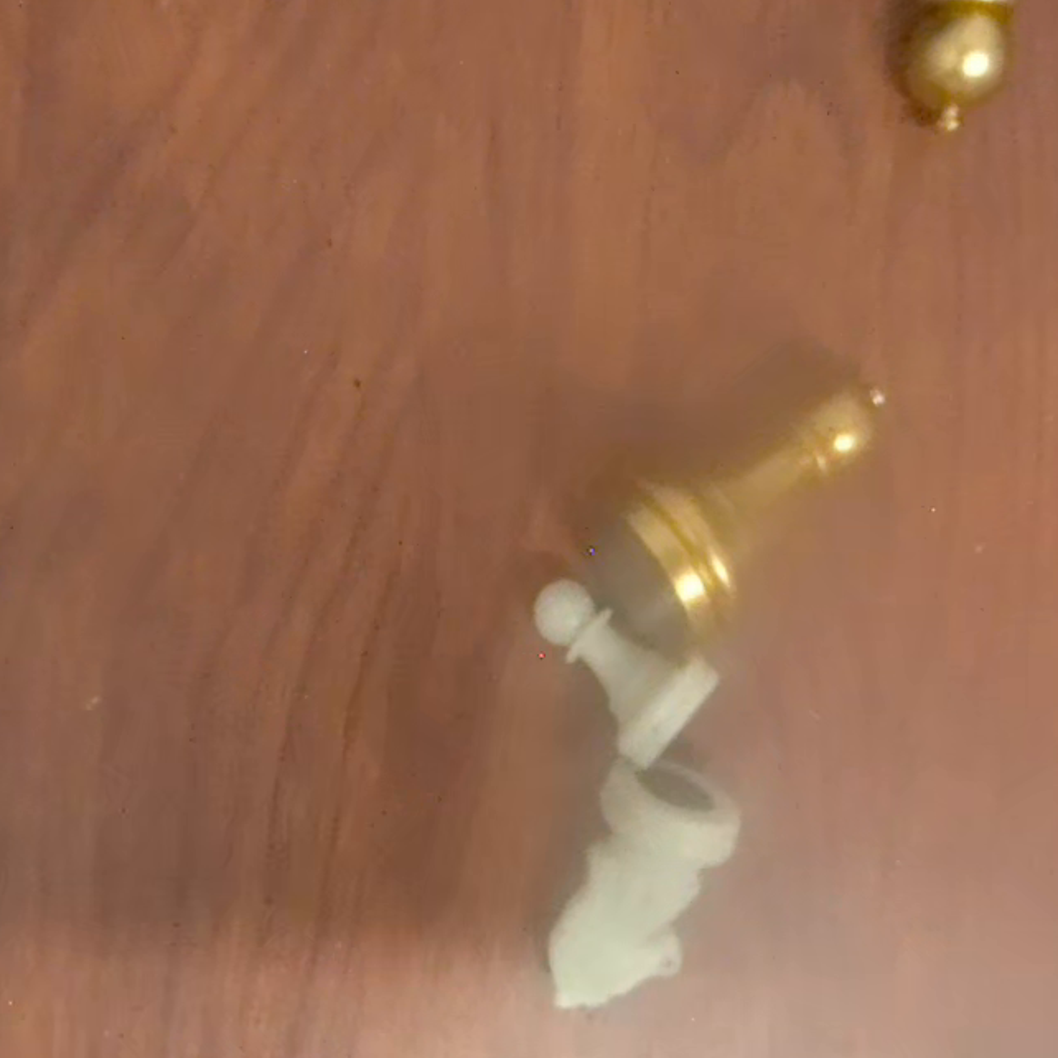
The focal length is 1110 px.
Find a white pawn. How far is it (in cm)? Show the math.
Position in the image: (651, 688)
Endpoints: (534, 612), (684, 726)
Span in the image = sqrt((684 - 534)**2 + (726 - 612)**2) = 188 px
Real span ~ 2.4 cm
Depth = focal length * real span / span in the image = 1110 * 2.4 / 188 = 14.2 cm
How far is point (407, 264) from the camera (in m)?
0.153
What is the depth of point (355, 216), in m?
0.153
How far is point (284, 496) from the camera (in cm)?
15.2
